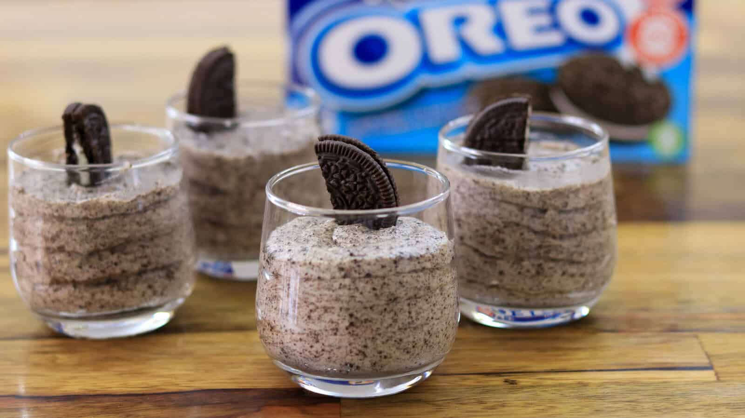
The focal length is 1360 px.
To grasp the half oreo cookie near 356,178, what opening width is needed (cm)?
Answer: Roughly 2.4 centimetres.
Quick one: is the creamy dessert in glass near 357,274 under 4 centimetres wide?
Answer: No.
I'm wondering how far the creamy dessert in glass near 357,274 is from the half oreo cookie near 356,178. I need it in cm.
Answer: Roughly 4.1 centimetres.
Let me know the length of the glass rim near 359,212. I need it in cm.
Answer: Roughly 6.6 centimetres.
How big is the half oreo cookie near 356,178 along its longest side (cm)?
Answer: Roughly 4.2 centimetres.
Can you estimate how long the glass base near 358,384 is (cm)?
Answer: Roughly 5.1 centimetres.
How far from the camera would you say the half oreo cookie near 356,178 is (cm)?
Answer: Roughly 50.1 centimetres.
